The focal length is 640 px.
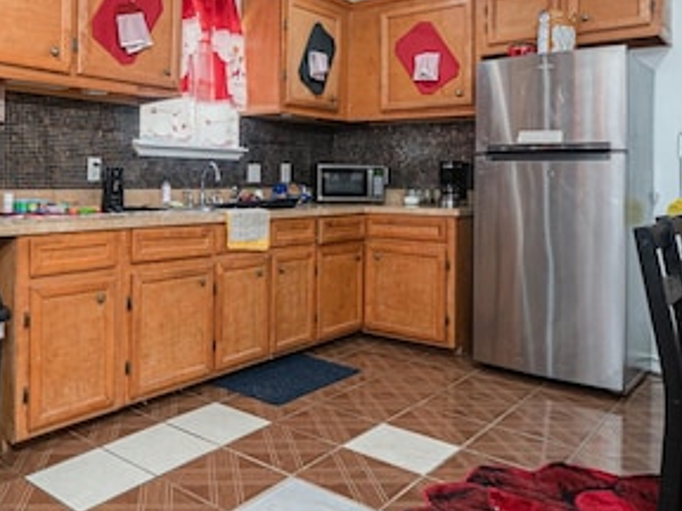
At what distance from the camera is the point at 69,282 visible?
8.01ft

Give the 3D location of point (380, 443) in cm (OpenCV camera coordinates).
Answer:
(12, 74, 280)

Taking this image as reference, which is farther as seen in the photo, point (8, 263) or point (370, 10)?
point (370, 10)

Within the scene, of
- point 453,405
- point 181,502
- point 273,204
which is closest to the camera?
point 181,502

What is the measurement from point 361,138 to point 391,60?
73 cm

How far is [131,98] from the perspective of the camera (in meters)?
3.11

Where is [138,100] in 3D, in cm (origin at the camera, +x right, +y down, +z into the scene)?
(-108, -83, 322)

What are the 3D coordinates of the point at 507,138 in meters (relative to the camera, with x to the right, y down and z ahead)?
(0.89, -0.68, 3.82)

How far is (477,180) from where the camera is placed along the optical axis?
3.98 m

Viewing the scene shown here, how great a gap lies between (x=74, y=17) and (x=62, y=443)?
182cm

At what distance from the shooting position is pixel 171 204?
366cm

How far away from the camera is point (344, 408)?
3.15 m

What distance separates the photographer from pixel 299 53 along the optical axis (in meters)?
4.12

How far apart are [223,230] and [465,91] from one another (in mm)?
1937

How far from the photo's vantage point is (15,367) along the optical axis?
229 centimetres

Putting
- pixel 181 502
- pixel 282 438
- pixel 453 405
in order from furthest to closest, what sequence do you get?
1. pixel 453 405
2. pixel 282 438
3. pixel 181 502

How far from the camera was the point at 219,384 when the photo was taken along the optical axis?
333 cm

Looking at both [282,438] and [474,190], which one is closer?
[282,438]

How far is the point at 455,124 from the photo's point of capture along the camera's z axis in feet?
15.1

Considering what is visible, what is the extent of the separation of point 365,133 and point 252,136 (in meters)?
1.03

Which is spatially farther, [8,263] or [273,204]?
[273,204]

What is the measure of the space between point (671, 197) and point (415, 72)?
1.61 metres

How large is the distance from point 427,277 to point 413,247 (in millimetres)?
204
